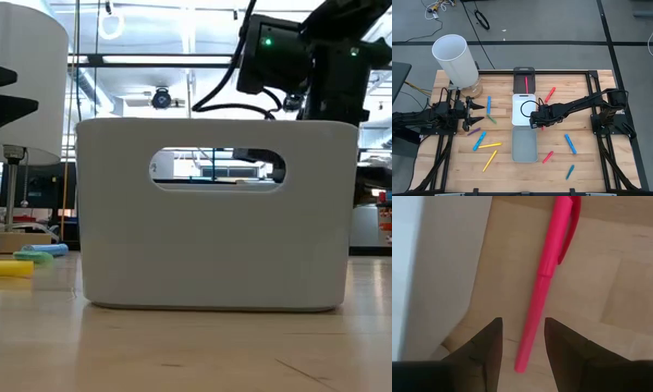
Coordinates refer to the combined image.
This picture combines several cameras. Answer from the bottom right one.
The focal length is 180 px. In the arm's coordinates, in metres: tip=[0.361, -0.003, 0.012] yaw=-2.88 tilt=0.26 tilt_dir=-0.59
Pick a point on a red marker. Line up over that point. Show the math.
Red marker: pixel (545, 285)
Where the gripper would land: (528, 316)
Gap right in the image ≈ 0.011 m
Gap up in the image ≈ 0.022 m
Image right, in the arm's axes = (cos(yaw), sin(yaw)) = (cos(-2.88), sin(-2.88)) = (-0.966, -0.259)
Image up, in the arm's axes = (-sin(yaw), cos(yaw)) = (0.259, -0.966)
Move = gap right · image right + gap up · image up = 0.011 · (-0.966, -0.259) + 0.022 · (0.259, -0.966) = (-0.005, -0.024) m
Target = tip + move = (0.361, -0.003) + (-0.005, -0.024) = (0.356, -0.027) m
Distance to move = √((-0.005)² + (-0.024)²) = 0.025 m
Lined up before the move (within 0.02 m)? 0.025 ≥ 0.02, so no
